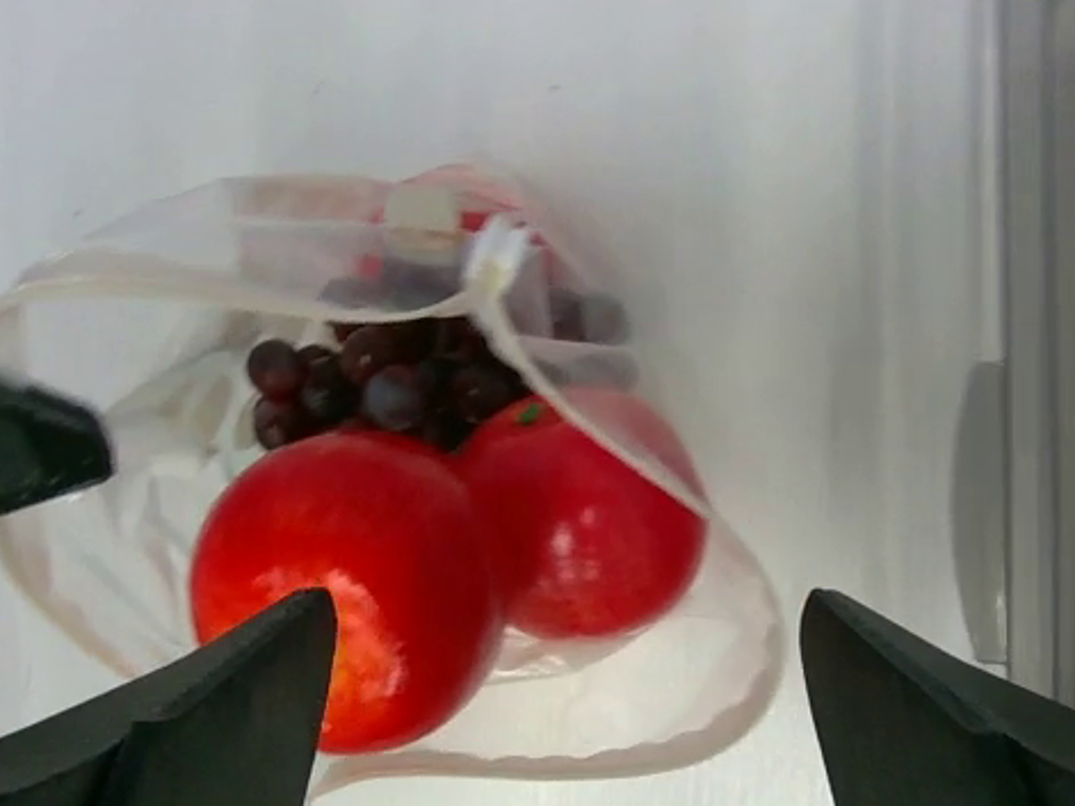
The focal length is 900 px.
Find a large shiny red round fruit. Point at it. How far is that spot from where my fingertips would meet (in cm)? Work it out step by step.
Where the fingertips would meet: pixel (564, 613), depth: about 14.9 cm
Large shiny red round fruit: pixel (354, 514), depth: about 19.6 cm
Ahead = object depth - fingertip depth = 19.6 - 14.9 = 4.7 cm
Right of the fingertips: about -4.6 cm
Down from the fingertips: about -1.5 cm
Straight-line distance = sqrt(ahead^2 + right^2 + down^2) = sqrt(4.7^2 + (-4.6)^2 + (-1.5)^2) = 6.7 cm
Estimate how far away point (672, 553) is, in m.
0.254
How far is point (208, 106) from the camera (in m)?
0.459
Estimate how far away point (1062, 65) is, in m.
0.335
